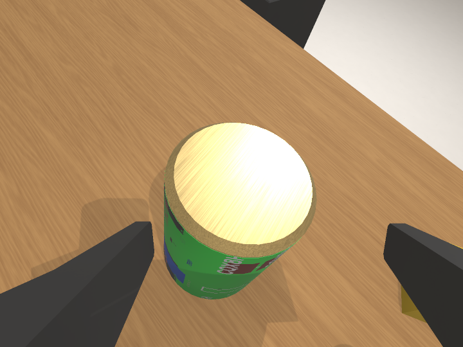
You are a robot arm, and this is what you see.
What is the two-direction offset between the gripper axis and the can at column 232, row 207 in centimeters? left 1.5 centimeters; up 1.1 centimeters
How far is the can at column 232, row 207 from me, looking through this camera in centimeters? 12.1 centimeters
I wonder which is closer to the gripper fingertips, the spot at column 210, row 346 or the spot at column 237, row 177. the spot at column 237, row 177
Figure out whether the spot at column 23, row 277 lies left or right of the hand. left
What is the remaining forward travel for the fingers to reach the spot at column 23, row 277 in centimeters? 4.9 centimeters
How far do you have to raise or lower the gripper, in its own frame, to point straight at the spot at column 23, row 277 in centimeters? down 6.0 centimeters
